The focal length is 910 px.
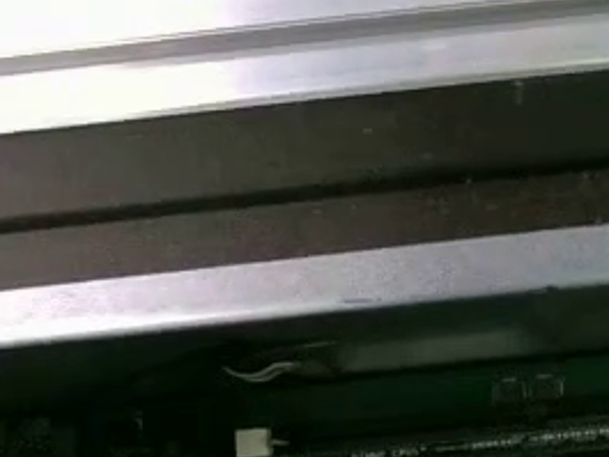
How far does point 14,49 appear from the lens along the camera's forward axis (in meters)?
0.289

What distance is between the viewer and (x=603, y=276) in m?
0.073

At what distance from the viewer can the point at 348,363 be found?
22.5 cm

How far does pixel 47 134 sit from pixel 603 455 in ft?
0.545

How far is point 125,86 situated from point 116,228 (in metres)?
0.206

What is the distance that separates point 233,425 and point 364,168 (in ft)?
0.520

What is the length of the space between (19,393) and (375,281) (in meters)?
0.149

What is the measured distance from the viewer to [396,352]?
219 millimetres

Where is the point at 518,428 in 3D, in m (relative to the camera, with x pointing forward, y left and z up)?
(0.212, -0.051, -0.048)

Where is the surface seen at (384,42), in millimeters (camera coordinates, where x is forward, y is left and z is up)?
(269, -24, 54)

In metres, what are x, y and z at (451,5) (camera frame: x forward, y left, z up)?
(0.266, -0.043, 0.065)

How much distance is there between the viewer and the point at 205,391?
229 mm

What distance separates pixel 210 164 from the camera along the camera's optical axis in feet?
0.262

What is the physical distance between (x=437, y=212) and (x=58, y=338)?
0.034 metres

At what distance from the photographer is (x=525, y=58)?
0.852 feet

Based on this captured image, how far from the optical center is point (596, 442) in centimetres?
20.7

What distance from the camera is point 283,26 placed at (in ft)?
0.904
